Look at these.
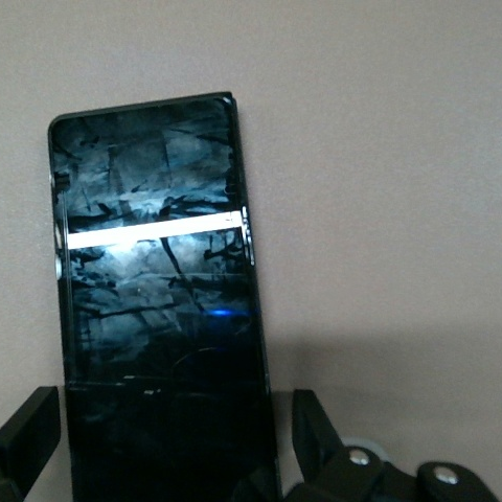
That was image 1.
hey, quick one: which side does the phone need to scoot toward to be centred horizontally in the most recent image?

Right.

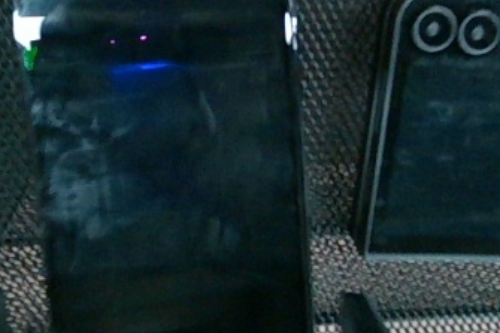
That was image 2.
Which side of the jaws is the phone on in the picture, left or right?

Right.

